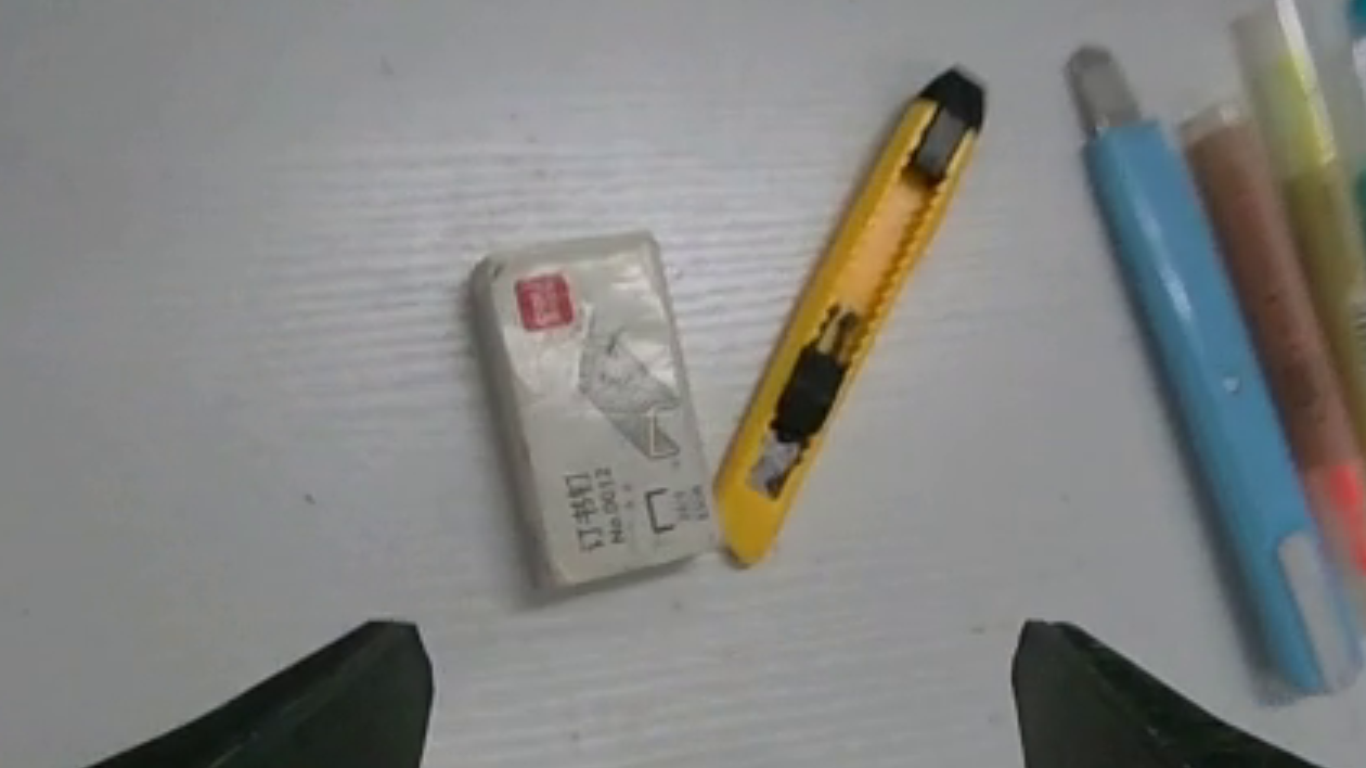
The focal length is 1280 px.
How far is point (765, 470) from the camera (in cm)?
23.3
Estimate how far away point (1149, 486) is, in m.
0.265
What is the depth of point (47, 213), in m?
0.198
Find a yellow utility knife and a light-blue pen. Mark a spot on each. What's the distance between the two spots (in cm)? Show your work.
Yellow utility knife: at (899, 206), depth: about 24.3 cm
Light-blue pen: at (1143, 190), depth: about 26.1 cm
Gap in the image plane: about 5.3 cm
Depth gap = 26.1 - 24.3 = 1.8 cm
Total distance = sqrt(gap in the image plane^2 + depth gap^2) = sqrt(5.3^2 + 1.8^2) = 5.6 cm
